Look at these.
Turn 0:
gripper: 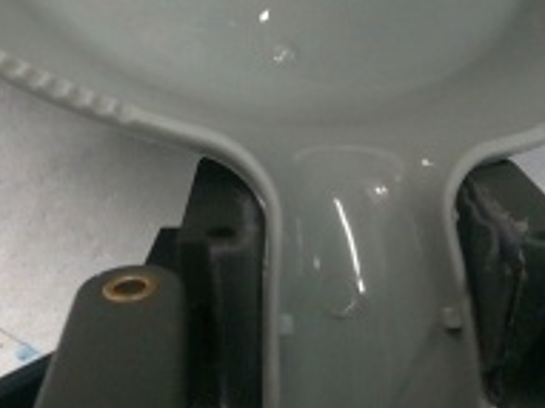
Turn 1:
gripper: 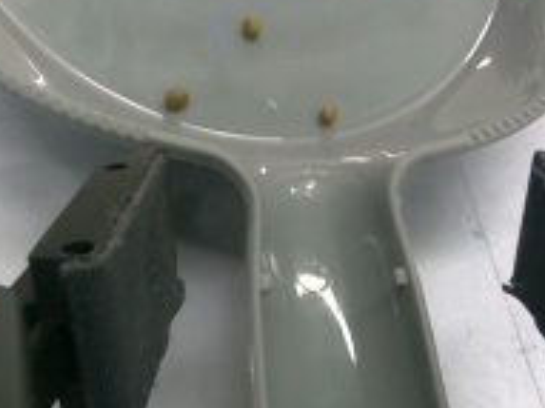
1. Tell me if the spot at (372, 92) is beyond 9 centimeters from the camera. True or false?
true
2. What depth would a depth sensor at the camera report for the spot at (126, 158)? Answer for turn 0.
12.1 centimeters
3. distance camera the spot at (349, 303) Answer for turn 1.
8.9 centimeters
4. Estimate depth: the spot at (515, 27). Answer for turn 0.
12.9 centimeters
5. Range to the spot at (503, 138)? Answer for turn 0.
9.8 centimeters
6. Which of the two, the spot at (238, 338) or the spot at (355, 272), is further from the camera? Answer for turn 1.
the spot at (238, 338)
